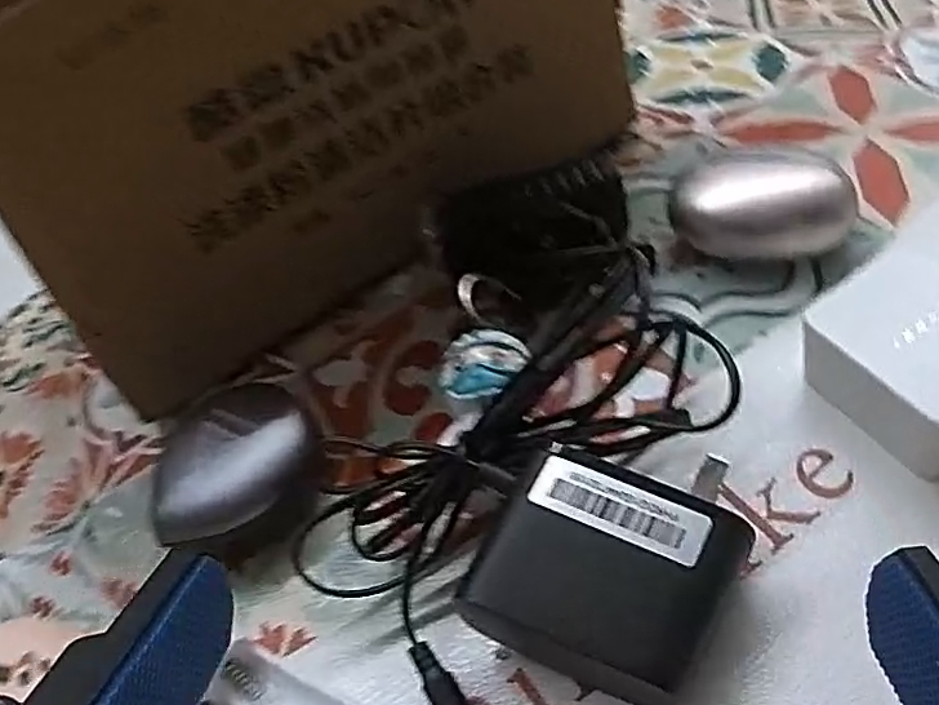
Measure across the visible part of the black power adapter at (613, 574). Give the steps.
True span ≈ 4.8 cm
Opposite edges: (499, 516), (710, 624)
Span in pixels = √((710 − 499)² + (624 − 516)²) = 237 px
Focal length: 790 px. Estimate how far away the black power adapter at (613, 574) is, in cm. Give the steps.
Distance = focal length × true span ÷ span in pixels = 790 × 4.8 ÷ 237 = 16.0 cm
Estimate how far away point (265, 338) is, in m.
0.266
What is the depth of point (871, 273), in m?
0.206
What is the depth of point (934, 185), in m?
0.261
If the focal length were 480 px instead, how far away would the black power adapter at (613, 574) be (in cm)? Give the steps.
Distance = focal length × true span ÷ span in pixels = 480 × 4.8 ÷ 237 = 9.7 cm
